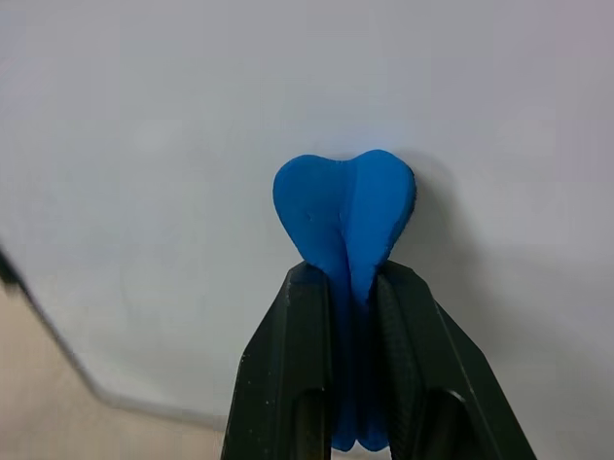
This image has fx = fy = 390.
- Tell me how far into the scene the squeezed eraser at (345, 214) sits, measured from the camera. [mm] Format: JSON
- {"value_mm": 92}
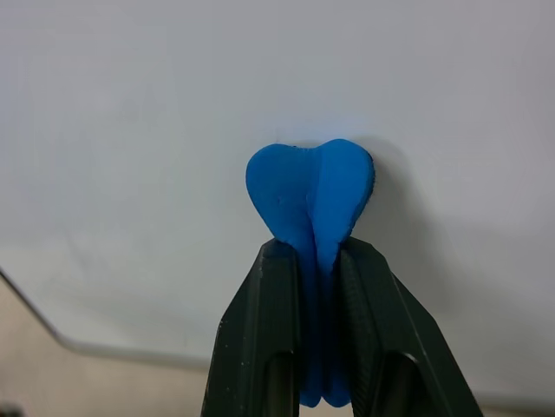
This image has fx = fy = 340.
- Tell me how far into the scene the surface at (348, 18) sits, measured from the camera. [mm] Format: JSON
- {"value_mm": 79}
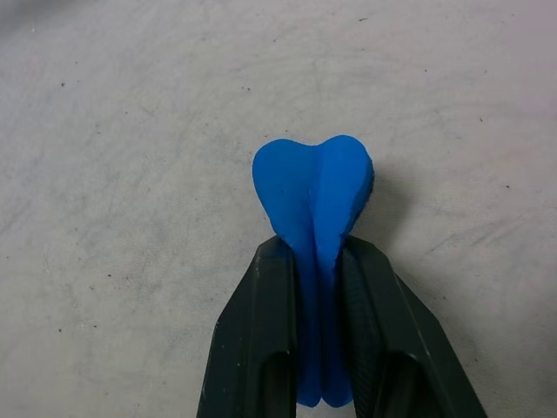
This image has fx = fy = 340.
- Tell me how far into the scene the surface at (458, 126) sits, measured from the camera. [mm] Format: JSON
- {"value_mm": 115}
